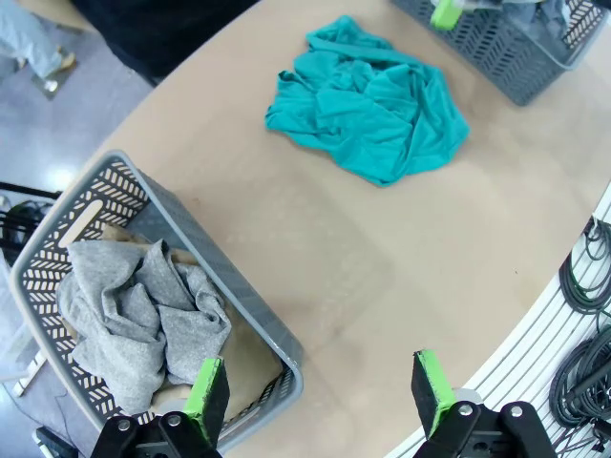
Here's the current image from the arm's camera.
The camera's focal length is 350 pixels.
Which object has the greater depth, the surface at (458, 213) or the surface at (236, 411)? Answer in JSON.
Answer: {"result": "surface at (458, 213)"}
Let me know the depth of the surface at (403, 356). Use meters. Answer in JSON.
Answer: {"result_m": 0.383}
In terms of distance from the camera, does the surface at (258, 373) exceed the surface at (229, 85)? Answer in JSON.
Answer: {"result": false}
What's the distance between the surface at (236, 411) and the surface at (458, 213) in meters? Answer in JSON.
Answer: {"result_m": 0.346}
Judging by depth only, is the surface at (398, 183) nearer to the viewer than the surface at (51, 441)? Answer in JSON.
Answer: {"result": true}
